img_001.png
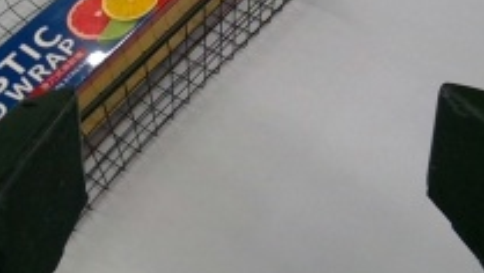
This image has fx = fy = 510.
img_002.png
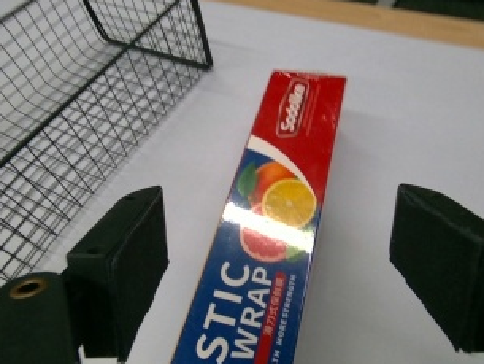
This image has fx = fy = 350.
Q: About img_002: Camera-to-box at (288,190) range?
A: 19.0 cm
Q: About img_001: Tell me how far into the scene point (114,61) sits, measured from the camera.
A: 24.3 cm
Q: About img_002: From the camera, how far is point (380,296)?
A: 20.3 cm
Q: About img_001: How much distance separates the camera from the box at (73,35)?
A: 24.3 cm
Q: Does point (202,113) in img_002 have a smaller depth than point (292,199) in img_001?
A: No
